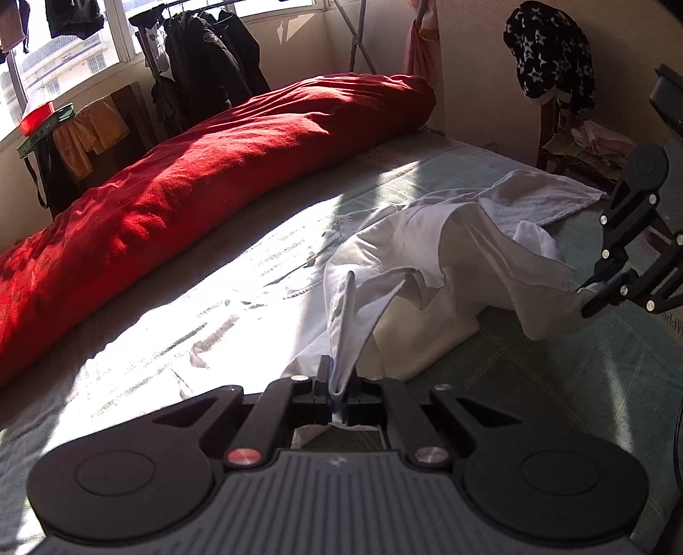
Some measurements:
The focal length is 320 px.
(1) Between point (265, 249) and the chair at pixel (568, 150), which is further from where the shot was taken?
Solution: The chair at pixel (568, 150) is farther.
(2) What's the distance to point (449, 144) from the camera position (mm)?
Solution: 670 mm.
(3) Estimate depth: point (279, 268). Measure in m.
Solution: It's 0.425 m away.
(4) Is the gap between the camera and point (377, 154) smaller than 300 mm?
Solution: No
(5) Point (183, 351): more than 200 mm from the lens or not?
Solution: Yes
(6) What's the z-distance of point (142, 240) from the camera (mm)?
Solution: It's 453 mm away.
